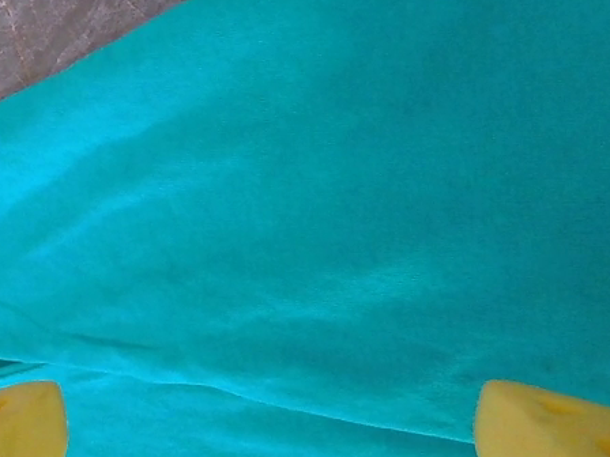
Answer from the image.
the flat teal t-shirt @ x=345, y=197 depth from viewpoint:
0.135 m.
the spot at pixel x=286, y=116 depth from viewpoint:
0.136 m.
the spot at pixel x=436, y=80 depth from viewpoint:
0.118 m.
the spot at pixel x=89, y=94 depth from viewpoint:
0.158 m.
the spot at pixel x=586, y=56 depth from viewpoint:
0.105 m.
